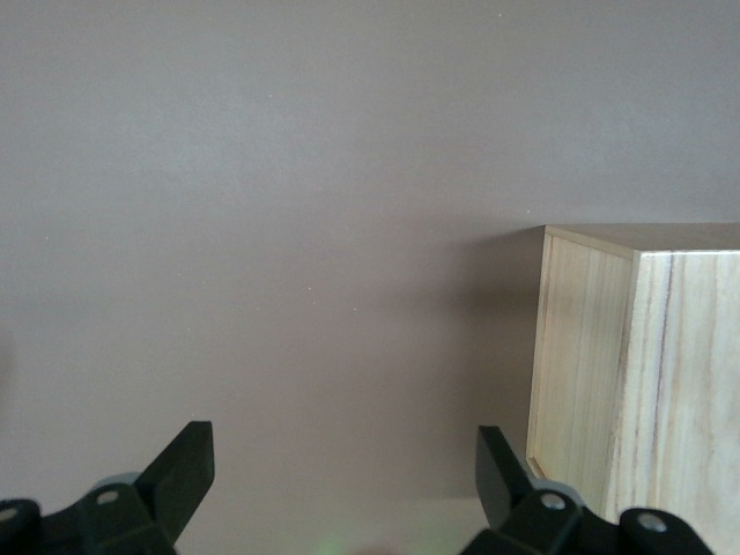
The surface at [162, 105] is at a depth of 0.54 metres.
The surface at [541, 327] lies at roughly 0.60 metres from the camera.
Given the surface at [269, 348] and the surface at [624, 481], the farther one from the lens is the surface at [269, 348].
